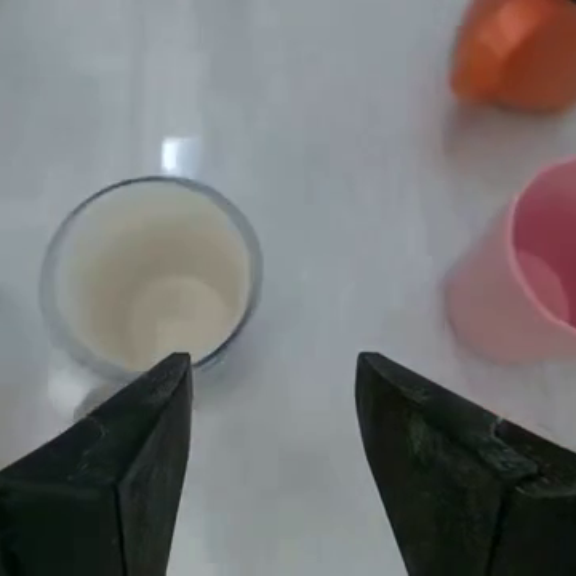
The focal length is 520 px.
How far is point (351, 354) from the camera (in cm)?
30.1
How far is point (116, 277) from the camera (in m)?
0.21
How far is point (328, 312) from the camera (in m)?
0.31
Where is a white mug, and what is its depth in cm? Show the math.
Pixel: (151, 276)
Endpoints: (45, 319), (256, 239)
Size in the image = √((256 - 45)² + (319 - 239)²) = 226 px
Real size ≈ 8.8 cm
Distance = focal length × real size / size in the image = 520 × 8.8 / 226 = 20.2 cm
